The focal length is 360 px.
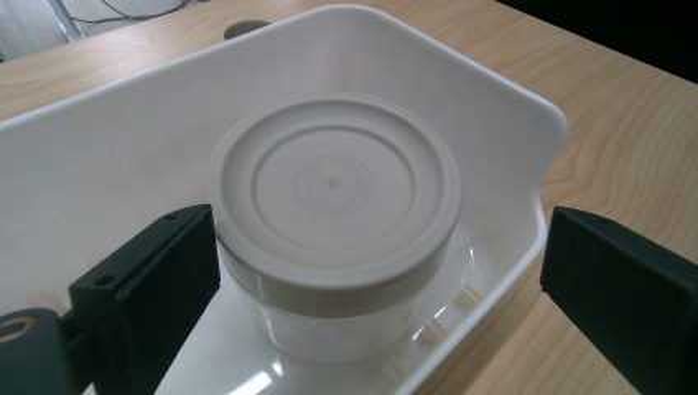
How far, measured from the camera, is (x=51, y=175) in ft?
0.438

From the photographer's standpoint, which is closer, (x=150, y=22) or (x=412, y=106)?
(x=412, y=106)

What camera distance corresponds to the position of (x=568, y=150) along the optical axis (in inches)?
9.90

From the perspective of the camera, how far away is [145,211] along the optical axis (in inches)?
6.64

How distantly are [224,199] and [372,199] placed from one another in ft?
0.142

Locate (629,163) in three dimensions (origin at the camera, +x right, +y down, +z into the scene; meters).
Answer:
(0.194, -0.024, 0.245)

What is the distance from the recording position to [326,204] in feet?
0.355

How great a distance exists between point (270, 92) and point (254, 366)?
0.423 feet

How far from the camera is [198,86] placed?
152 millimetres

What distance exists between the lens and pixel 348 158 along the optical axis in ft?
0.394

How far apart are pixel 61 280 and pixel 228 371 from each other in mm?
86

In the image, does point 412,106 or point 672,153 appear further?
point 672,153

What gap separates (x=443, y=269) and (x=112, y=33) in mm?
365

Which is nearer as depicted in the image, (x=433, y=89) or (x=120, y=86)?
(x=120, y=86)

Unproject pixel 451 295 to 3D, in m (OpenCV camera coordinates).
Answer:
(0.052, 0.049, 0.181)

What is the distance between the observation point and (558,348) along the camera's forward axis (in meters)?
0.167

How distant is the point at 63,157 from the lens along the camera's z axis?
0.133 metres

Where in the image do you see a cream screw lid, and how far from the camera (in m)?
(333,198), 0.110 m

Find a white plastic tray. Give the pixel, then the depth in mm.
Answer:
[124, 155], 148 mm
